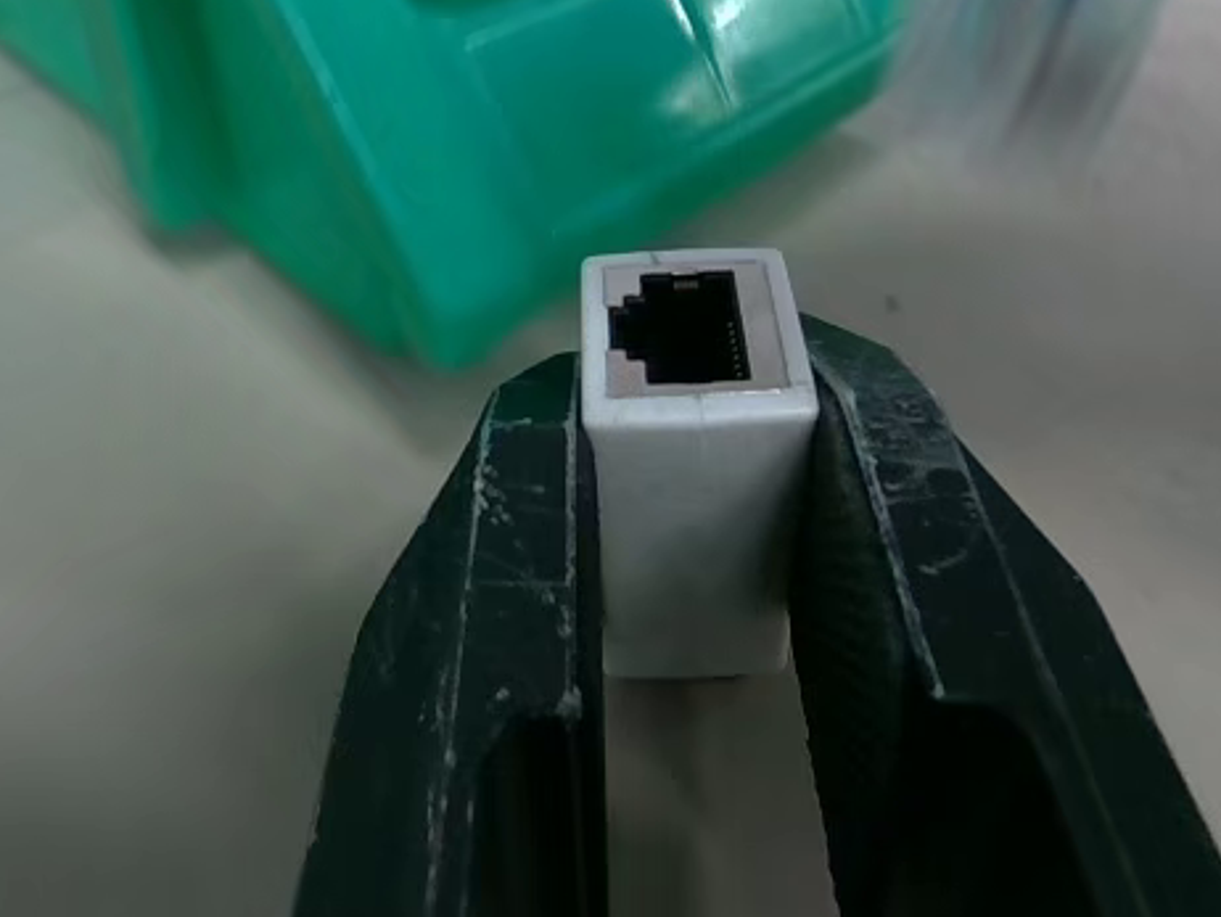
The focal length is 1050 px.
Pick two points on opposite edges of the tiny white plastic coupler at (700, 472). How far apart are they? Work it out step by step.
True span ≈ 3.7 cm
Opposite edges: (700, 252), (700, 677)
Span in the image = 677 - 252 = 425 px
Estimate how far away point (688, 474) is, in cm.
7.9
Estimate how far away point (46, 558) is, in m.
0.10
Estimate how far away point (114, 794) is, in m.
0.08
